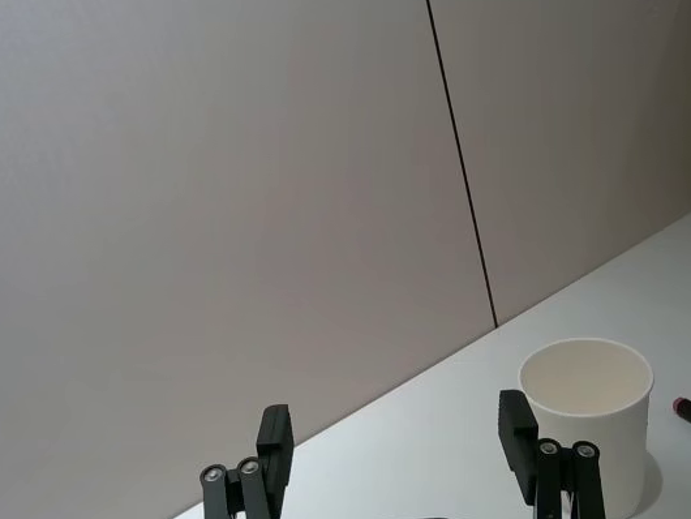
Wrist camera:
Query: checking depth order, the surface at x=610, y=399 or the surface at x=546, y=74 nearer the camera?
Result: the surface at x=610, y=399
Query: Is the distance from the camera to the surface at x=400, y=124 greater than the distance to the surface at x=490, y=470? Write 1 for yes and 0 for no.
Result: 1
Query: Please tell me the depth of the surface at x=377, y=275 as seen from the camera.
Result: around 0.545 m
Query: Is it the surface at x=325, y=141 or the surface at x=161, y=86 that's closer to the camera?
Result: the surface at x=161, y=86
